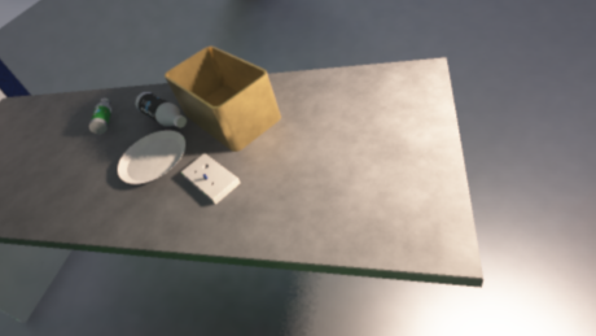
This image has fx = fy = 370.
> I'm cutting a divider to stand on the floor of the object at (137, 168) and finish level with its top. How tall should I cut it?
About 1.3 centimeters
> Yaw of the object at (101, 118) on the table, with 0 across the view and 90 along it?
About 77 degrees
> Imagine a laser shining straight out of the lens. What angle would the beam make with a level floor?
About 47 degrees
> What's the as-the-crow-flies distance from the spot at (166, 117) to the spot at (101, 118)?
About 23.5 centimeters
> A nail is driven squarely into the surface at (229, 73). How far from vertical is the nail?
About 90 degrees
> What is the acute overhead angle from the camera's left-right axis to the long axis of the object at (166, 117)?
About 41 degrees
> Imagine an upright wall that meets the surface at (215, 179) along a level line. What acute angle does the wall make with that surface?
About 90 degrees
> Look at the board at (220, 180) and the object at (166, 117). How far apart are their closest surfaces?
About 13.9 centimeters
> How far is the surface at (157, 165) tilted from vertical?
About 89 degrees
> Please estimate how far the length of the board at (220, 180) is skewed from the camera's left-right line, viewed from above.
About 44 degrees
